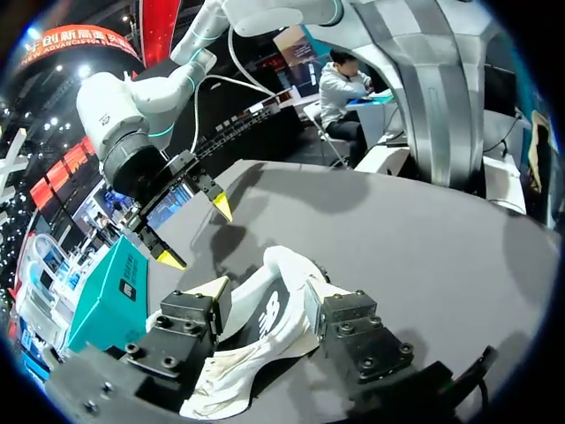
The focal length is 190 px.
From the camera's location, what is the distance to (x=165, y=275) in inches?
17.38

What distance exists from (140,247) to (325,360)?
912mm

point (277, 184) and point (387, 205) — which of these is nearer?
point (387, 205)

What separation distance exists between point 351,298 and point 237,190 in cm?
59.3

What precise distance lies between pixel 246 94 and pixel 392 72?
103.07 inches

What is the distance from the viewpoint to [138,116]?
0.19 m

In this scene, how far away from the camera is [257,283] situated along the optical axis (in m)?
0.19

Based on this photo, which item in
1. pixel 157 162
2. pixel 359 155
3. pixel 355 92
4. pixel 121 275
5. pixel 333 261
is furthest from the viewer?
pixel 359 155

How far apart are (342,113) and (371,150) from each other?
60.6cm

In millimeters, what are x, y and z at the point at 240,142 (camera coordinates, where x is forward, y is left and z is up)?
(2347, 477, 917)

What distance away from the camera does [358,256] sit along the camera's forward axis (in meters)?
0.24

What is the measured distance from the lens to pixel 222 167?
2.31m

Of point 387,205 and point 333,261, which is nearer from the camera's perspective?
point 333,261

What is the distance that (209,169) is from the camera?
2216mm

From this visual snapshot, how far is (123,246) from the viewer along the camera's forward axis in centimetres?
44.7

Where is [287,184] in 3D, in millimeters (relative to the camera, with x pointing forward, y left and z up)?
(503, -30, 74)

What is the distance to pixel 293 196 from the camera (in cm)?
44.1
